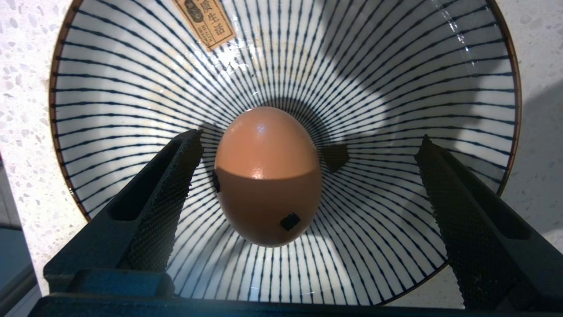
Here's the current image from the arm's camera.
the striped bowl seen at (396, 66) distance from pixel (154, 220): 4 in
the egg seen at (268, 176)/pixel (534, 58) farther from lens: pixel (534, 58)
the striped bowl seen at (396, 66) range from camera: 5 in
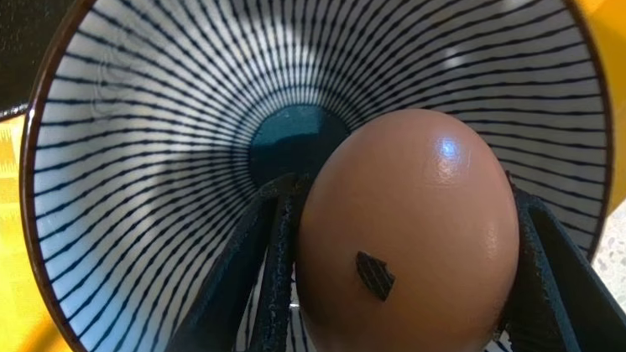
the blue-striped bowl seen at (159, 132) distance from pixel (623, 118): 5 in
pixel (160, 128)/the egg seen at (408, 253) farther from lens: pixel (160, 128)
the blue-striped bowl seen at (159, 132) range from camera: 5 in
